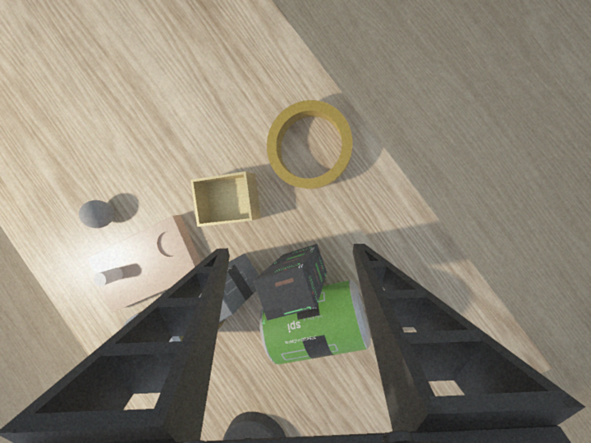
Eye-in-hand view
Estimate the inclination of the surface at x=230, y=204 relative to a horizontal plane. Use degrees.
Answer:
0
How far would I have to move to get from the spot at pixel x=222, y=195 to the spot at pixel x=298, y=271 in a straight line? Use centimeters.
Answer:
17.7
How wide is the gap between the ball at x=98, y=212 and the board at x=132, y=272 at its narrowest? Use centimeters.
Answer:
2.8
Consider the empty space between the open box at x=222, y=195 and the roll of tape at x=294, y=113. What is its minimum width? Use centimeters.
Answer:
2.9
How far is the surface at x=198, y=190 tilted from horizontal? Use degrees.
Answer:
89
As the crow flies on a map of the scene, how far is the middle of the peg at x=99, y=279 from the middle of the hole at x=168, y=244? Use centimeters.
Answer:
9.5
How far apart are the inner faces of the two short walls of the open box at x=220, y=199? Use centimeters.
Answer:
6.6
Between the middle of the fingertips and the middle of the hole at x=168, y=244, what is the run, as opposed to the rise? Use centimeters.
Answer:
21.7
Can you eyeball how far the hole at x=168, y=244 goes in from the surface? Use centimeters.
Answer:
0.4
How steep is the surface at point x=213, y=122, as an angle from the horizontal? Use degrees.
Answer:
0
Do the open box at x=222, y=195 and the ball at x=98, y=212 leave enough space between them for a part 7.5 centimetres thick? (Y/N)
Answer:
Y.
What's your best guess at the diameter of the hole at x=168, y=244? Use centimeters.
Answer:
3.5
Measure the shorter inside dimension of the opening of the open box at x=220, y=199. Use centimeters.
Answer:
5.2
